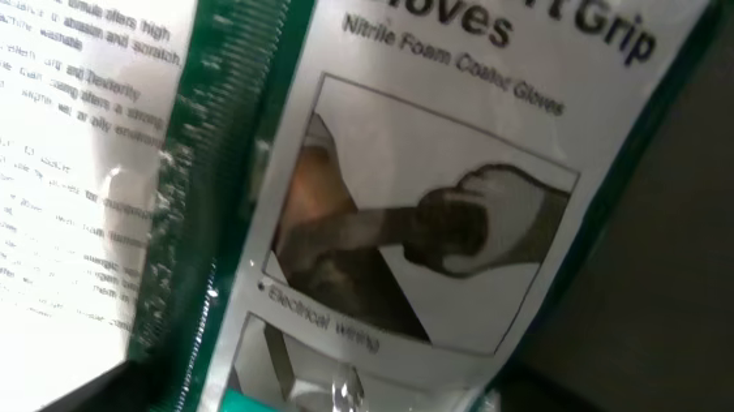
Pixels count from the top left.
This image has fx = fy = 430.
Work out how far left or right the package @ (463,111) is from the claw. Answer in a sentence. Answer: To line the gripper up with the package @ (463,111), it needs to move 0.026m to the right.
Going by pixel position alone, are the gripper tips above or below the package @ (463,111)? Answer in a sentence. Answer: The gripper tips appear below the package @ (463,111) in the picture.
